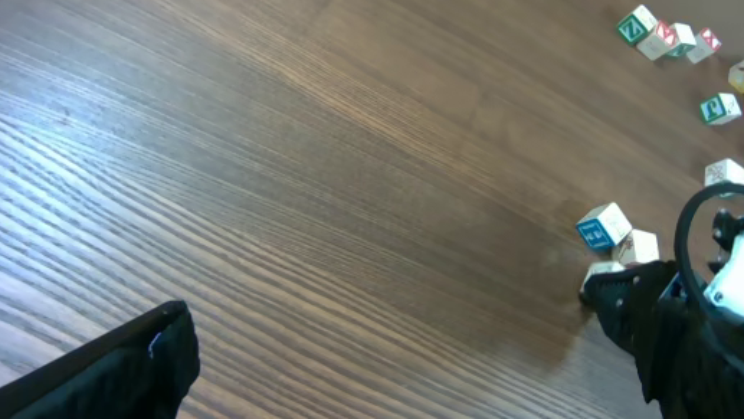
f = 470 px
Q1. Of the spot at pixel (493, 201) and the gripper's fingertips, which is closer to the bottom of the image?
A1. The gripper's fingertips.

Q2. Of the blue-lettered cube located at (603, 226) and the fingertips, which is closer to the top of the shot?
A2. The blue-lettered cube located at (603, 226).

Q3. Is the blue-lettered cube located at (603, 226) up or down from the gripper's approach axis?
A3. Down.

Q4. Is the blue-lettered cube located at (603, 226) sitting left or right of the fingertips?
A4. Right.

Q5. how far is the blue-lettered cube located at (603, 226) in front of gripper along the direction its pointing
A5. Approximately 26.7 cm.

